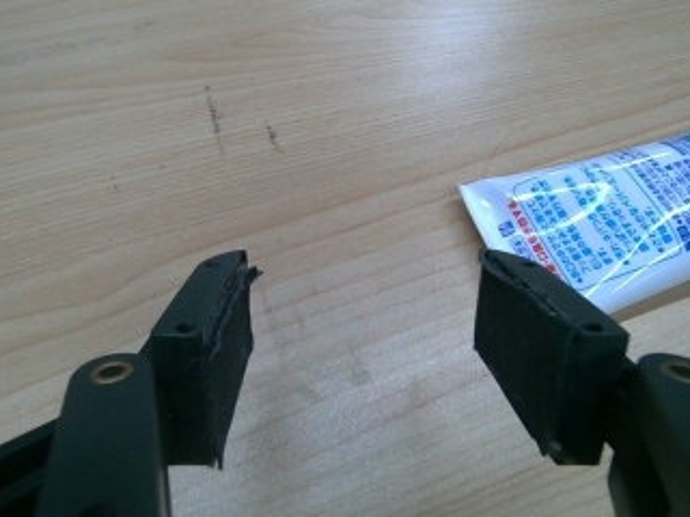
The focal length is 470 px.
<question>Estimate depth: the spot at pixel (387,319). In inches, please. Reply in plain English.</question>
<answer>The camera sees the spot at pixel (387,319) at a depth of 5.9 inches.</answer>
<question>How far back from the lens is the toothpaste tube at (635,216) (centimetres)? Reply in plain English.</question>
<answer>Relative to the camera, the toothpaste tube at (635,216) sits at a depth of 14.9 centimetres.</answer>
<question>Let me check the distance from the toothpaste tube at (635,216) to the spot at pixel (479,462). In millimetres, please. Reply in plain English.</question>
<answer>In the real scene, the toothpaste tube at (635,216) and the spot at pixel (479,462) are separated by 88 millimetres, point to point.</answer>
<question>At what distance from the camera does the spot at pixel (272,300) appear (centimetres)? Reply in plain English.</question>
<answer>The range from the camera to the spot at pixel (272,300) is 15.3 centimetres.</answer>
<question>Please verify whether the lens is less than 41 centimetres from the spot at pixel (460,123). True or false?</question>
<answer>true</answer>
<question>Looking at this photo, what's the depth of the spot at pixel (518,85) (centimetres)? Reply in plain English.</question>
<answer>In camera coordinates, the spot at pixel (518,85) has a depth of 20.8 centimetres.</answer>
